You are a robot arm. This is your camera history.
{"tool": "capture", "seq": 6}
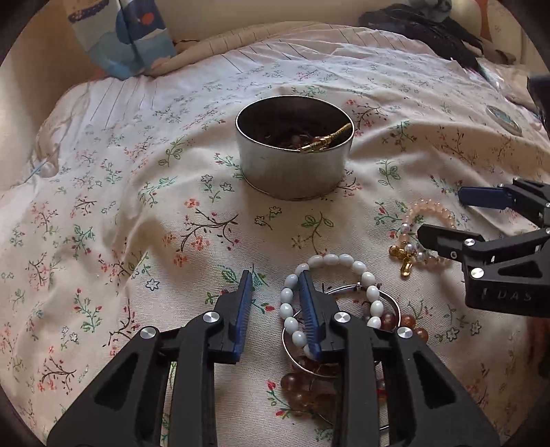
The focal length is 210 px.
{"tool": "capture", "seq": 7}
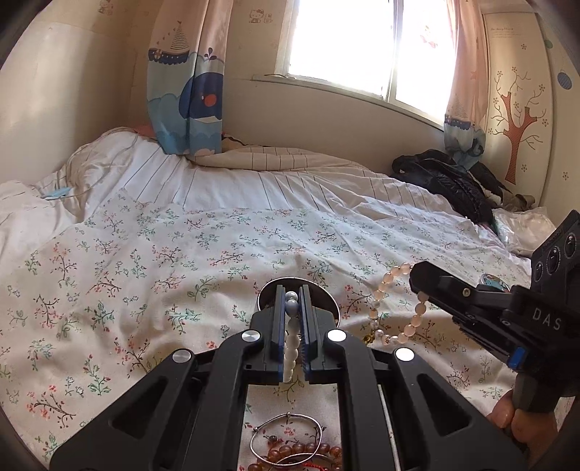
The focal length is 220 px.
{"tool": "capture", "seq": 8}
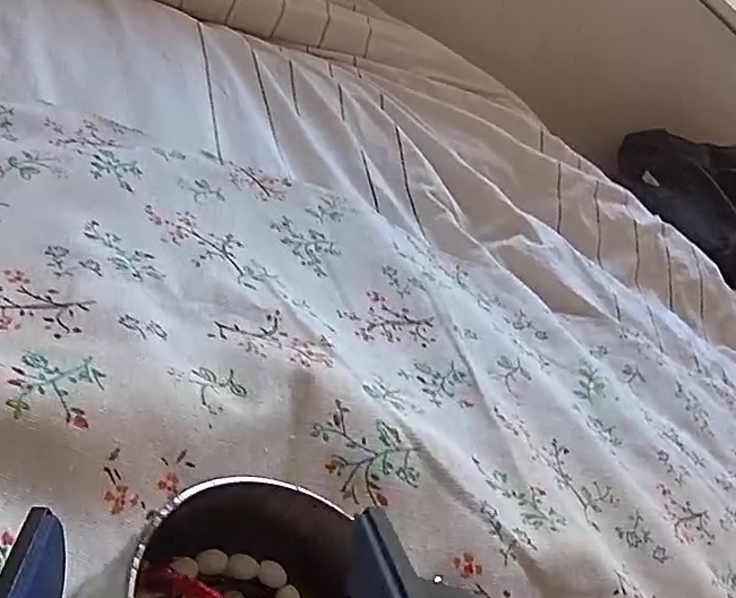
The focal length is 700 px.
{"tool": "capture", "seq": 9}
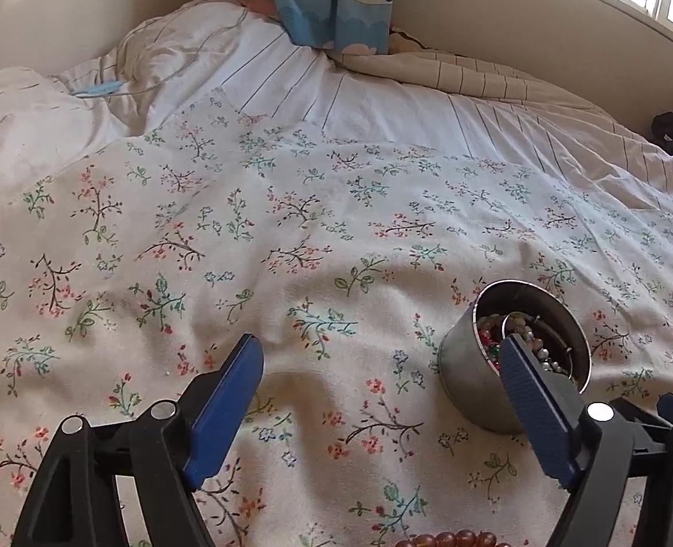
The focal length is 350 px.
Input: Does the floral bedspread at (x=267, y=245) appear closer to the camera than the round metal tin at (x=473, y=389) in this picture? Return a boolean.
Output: false
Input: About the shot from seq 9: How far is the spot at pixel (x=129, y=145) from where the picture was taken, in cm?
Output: 32.1
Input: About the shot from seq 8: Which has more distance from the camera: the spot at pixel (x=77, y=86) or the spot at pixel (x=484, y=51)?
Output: spot at pixel (x=484, y=51)
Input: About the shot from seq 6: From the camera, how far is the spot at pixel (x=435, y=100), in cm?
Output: 21.3
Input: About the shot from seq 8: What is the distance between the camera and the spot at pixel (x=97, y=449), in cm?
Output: 20.2
